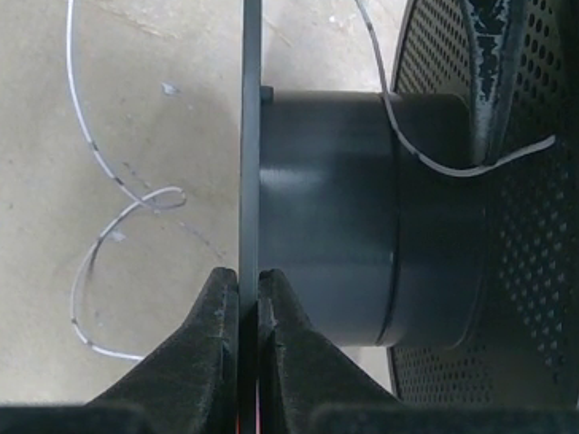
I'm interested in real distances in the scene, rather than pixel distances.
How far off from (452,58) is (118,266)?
178mm

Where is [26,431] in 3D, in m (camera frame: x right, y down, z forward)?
(-0.013, 0.010, 0.033)

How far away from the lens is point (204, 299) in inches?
4.85

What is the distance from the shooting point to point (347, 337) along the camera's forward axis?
20.8 cm

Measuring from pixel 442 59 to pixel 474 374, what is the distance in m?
0.086

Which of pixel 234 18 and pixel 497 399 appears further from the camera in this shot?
pixel 234 18

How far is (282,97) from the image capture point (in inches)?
8.06

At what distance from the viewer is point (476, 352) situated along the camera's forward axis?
7.32 inches

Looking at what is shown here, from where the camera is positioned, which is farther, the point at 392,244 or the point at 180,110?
the point at 180,110

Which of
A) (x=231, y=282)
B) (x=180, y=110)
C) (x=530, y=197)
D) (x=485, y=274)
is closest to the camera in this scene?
(x=231, y=282)

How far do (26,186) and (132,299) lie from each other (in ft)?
0.220

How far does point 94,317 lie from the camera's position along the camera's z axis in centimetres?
29.6

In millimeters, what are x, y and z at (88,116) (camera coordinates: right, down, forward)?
(-89, -44, 302)

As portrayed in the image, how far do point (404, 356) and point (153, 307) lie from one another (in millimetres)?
120

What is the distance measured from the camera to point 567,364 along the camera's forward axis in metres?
0.142

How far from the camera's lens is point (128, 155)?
1.005 feet

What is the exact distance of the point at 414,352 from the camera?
231mm
